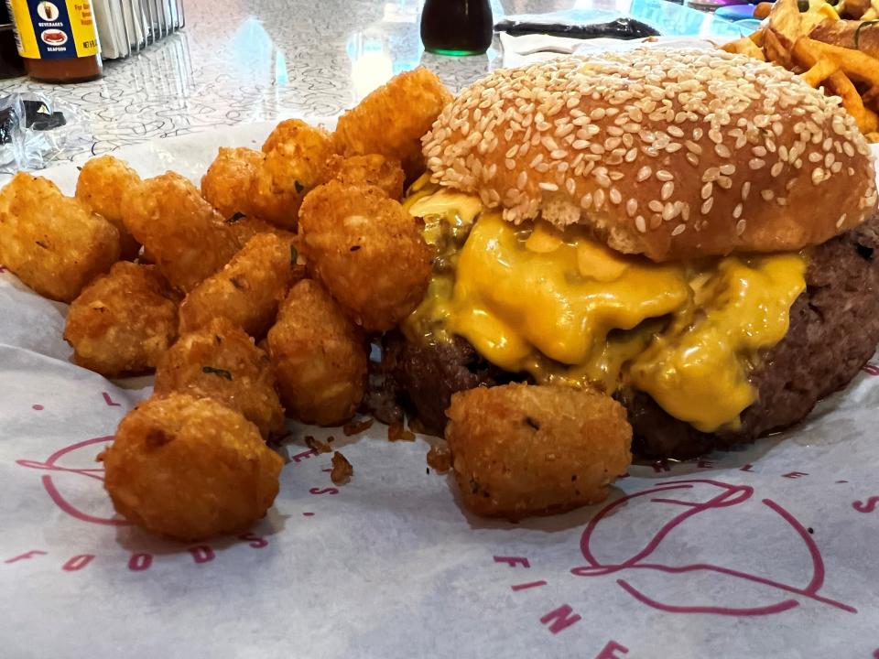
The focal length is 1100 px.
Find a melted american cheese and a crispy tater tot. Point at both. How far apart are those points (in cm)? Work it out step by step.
Melted american cheese: pixel (604, 309), depth ≈ 21.8 cm
Crispy tater tot: pixel (536, 448), depth ≈ 20.5 cm
Difference across the image ≈ 3.0 cm
Depth difference = 21.8 − 20.5 = 1.3 cm
Straight-line distance = √(difference across the image² + depth difference²) = √(3.0² + 1.3²) = 3.3 cm
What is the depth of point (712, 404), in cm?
22.1
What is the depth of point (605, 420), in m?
0.209
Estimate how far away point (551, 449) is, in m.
0.206
